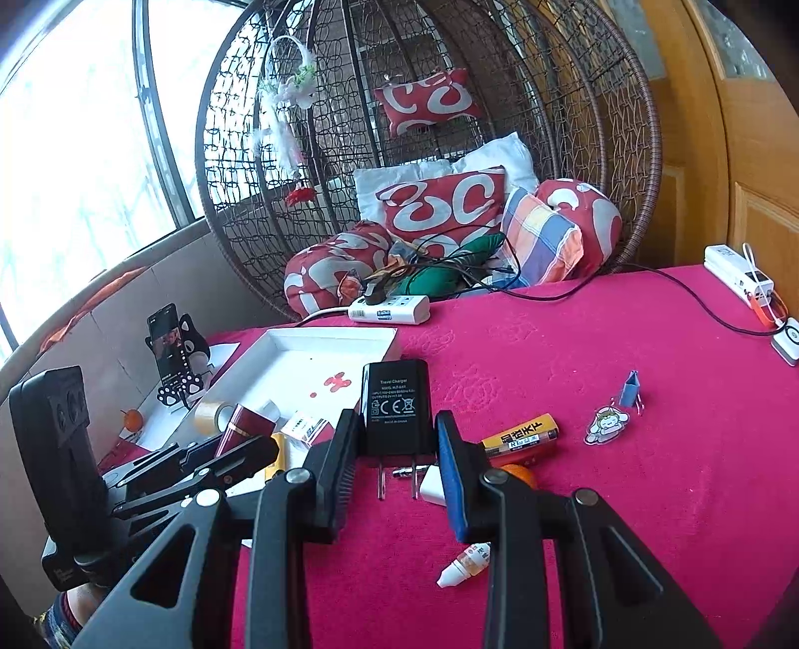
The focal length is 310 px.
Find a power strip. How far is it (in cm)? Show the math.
Position in the image: (389, 309)
Edge pixels: (348, 310), (430, 310)
Apparent span = 430 - 348 = 82 px
True span ~ 12.4 cm
Distance = focal length * true span / apparent span = 310 * 12.4 / 82 = 46.9 cm
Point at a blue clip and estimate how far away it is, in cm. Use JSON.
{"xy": [629, 389], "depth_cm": 20.2}
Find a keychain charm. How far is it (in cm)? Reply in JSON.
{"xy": [606, 424], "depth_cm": 19.3}
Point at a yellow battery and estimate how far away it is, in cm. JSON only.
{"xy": [522, 439], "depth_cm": 20.3}
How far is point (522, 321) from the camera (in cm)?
35.9
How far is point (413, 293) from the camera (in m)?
0.540
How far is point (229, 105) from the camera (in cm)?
48.4
